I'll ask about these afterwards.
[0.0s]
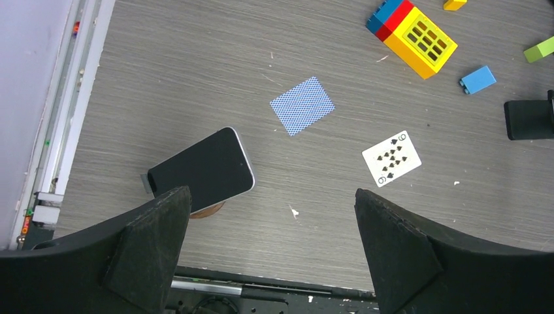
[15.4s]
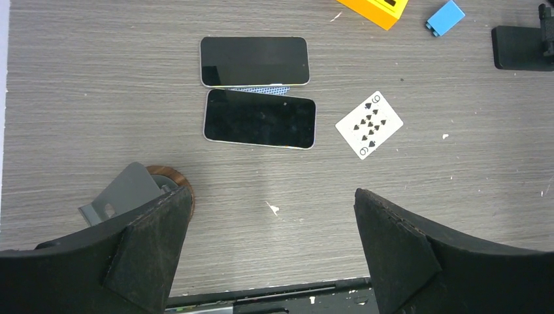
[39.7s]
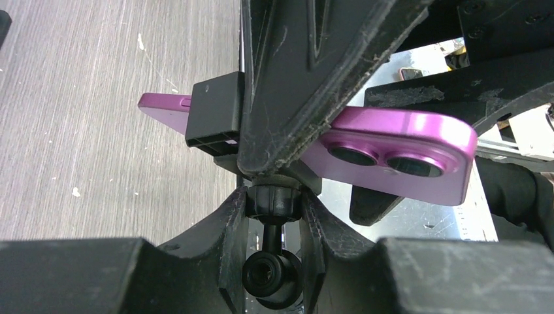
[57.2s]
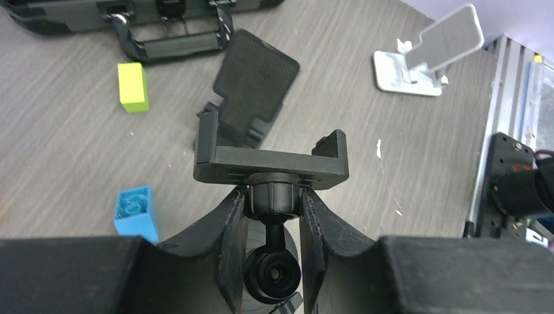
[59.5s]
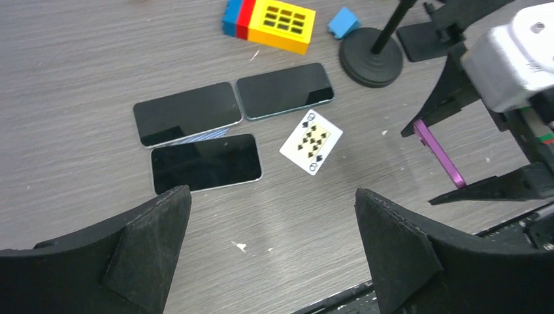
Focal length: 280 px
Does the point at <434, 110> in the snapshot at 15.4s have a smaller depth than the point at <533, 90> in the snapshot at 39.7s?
no
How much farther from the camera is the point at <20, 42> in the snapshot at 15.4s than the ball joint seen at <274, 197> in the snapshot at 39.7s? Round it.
0.23 m
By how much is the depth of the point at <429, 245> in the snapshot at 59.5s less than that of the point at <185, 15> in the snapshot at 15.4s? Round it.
0.30 m
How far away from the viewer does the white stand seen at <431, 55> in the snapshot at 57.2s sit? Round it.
0.37 m
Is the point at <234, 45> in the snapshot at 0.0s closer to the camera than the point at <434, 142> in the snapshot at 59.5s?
no
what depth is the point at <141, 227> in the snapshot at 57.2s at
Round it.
0.27 m
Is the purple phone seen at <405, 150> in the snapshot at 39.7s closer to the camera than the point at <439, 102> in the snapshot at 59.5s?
yes
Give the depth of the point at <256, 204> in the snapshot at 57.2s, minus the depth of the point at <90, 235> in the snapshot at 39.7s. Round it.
-0.19 m
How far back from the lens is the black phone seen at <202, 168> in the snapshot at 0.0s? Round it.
0.31 m
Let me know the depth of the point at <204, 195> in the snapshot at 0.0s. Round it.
0.31 m
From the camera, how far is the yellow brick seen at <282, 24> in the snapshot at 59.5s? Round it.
0.44 m
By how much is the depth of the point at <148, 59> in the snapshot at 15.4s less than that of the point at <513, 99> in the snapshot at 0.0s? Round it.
0.13 m
